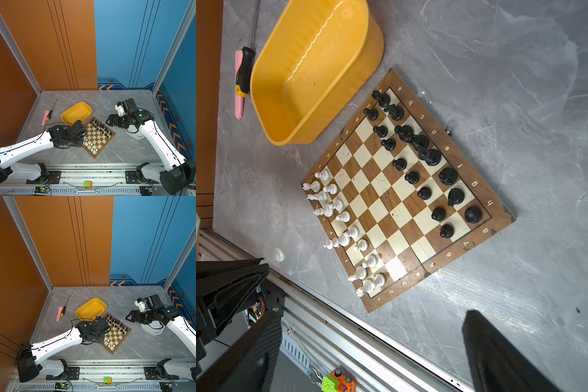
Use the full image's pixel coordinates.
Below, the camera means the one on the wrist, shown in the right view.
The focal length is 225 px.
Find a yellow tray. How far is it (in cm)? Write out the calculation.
Location: (308, 69)
Opposite edges: (272, 32), (348, 101)
Size in pixels = sqrt((348 - 272)^2 + (101 - 32)^2) = 103 px
Physical size ≈ 17.1 cm
Depth = focal length * physical size / size in pixels = 225 * 17.1 / 103 = 37.4 cm
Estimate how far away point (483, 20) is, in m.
0.26
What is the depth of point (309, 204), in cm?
42.7
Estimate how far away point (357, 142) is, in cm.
34.4
